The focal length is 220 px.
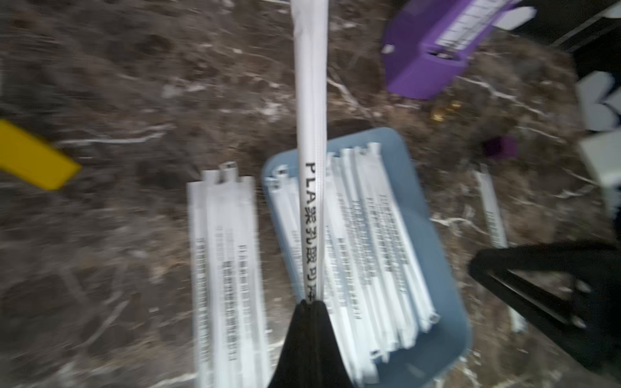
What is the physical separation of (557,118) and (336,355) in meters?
0.680

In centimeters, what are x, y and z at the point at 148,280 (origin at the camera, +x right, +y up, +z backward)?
(-15.2, -8.4, -21.3)

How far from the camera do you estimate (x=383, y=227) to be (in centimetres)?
28.9

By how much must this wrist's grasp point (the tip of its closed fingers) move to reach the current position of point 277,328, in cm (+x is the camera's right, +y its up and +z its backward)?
(-3.0, -9.3, -14.3)

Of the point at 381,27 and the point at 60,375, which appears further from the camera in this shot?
the point at 381,27

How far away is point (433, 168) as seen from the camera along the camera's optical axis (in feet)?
1.113

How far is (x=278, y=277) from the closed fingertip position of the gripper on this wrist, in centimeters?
16.2

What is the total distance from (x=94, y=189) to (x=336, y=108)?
289 millimetres

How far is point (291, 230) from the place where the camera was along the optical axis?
24.9cm

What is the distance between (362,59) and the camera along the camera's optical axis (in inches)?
13.28

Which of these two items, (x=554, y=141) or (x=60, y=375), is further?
(x=554, y=141)

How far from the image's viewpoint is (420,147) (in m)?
0.339

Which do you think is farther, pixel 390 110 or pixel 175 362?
pixel 390 110

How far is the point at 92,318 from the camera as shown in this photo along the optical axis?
7.74 inches

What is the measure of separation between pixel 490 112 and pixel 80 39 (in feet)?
1.993

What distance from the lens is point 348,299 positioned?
25.7 cm

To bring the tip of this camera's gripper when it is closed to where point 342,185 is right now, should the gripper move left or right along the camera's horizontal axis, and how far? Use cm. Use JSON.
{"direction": "right", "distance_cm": 4.9}

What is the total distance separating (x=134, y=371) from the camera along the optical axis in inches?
7.79

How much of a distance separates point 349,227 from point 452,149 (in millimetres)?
230

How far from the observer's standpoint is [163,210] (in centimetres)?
22.6

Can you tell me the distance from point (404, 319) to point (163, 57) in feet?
1.368

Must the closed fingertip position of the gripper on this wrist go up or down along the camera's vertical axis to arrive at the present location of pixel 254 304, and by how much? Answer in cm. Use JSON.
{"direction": "down", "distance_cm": 6.6}

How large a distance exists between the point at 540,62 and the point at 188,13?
699mm

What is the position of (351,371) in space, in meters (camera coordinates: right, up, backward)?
(0.052, -0.193, -0.243)

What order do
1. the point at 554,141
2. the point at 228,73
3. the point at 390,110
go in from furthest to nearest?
the point at 554,141 > the point at 390,110 > the point at 228,73

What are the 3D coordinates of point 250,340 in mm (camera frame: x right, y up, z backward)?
(-56, -147, -223)

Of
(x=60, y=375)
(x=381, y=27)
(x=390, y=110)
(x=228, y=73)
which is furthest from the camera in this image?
(x=381, y=27)
